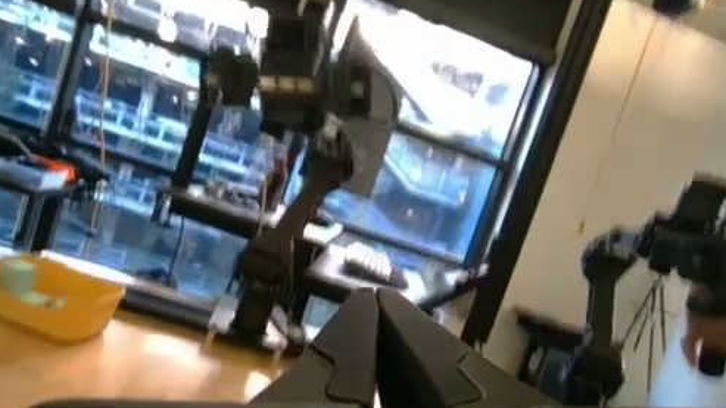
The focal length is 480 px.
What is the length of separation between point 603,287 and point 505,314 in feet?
8.412

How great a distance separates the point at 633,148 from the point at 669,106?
1.128 ft

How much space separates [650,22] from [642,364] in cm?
237.0

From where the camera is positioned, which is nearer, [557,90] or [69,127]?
[557,90]

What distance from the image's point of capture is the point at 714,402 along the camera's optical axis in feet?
9.342

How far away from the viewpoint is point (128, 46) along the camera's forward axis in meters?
3.228

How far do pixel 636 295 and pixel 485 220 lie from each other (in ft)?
4.133

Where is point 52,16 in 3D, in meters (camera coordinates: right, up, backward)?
(-2.108, 1.269, -3.126)

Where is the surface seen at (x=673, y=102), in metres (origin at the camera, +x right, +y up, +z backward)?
(1.977, 0.644, -3.187)

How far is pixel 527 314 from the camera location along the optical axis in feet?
10.504

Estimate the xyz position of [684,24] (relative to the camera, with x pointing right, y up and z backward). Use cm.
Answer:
(201.2, 112.6, -316.7)

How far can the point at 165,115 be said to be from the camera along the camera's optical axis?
3304 mm

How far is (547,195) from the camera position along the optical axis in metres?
3.106

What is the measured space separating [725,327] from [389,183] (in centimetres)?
297.5

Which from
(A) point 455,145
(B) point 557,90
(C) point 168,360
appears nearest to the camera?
(C) point 168,360

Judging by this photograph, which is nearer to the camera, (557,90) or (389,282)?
(557,90)

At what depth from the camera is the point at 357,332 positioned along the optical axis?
0.259 ft

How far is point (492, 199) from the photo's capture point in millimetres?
3630

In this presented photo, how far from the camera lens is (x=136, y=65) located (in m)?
3.255

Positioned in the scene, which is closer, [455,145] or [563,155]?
[563,155]

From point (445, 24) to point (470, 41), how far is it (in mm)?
305

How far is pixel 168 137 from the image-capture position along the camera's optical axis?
331.2 cm

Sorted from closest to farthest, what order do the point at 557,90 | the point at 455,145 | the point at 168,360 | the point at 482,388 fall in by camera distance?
the point at 482,388 < the point at 168,360 < the point at 557,90 < the point at 455,145
